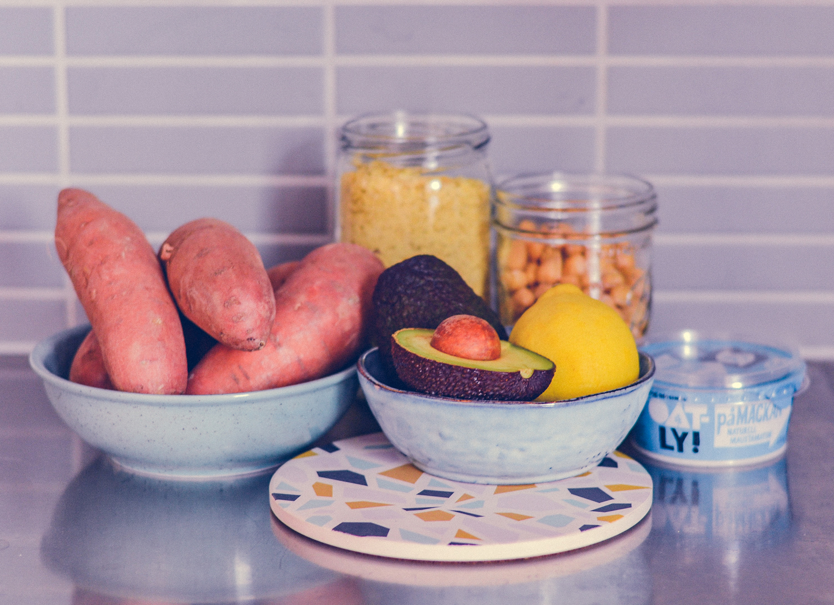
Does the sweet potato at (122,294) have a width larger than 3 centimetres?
yes
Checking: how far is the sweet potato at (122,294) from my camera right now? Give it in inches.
It's 30.7 inches away.
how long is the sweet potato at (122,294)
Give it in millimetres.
I'd say 133 millimetres.
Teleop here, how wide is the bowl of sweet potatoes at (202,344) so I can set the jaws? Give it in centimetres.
Roughly 18.5 centimetres.
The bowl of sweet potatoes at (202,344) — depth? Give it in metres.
0.822 metres from the camera.
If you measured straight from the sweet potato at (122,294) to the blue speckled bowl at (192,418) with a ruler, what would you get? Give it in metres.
Just about 0.090 metres.
